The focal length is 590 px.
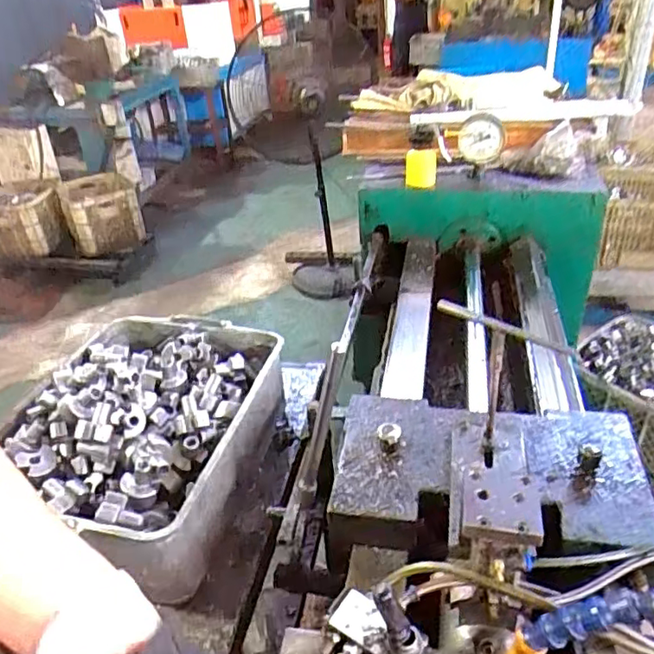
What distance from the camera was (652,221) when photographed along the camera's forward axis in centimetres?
219.0

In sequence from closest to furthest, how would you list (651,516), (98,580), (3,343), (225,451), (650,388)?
(98,580)
(651,516)
(225,451)
(650,388)
(3,343)

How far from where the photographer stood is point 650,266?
2274 millimetres

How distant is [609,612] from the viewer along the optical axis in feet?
1.377

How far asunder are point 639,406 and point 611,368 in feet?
0.389

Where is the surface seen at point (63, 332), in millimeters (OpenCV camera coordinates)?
(-1145, 24, 2546)

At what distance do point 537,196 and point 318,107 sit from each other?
52.55 inches

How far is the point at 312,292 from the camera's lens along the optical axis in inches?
103.60

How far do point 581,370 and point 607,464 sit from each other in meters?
0.925

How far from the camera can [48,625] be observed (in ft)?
1.015

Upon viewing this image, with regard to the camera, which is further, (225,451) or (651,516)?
(225,451)

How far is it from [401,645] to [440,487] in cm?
21.9

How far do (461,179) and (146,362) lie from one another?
80.5cm

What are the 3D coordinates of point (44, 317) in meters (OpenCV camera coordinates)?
(-1.199, -0.042, 2.488)

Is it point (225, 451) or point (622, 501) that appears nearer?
point (622, 501)

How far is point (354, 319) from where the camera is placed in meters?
1.019

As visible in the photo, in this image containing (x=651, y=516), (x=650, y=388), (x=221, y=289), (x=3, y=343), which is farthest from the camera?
(x=221, y=289)

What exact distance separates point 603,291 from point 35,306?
2489 millimetres

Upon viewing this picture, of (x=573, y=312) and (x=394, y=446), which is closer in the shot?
(x=394, y=446)

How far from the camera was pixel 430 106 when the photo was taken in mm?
1529

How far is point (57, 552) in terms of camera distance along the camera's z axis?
32.8 cm

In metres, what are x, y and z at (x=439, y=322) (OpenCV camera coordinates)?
(0.201, -0.009, 1.051)

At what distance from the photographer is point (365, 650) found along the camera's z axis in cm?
44.8
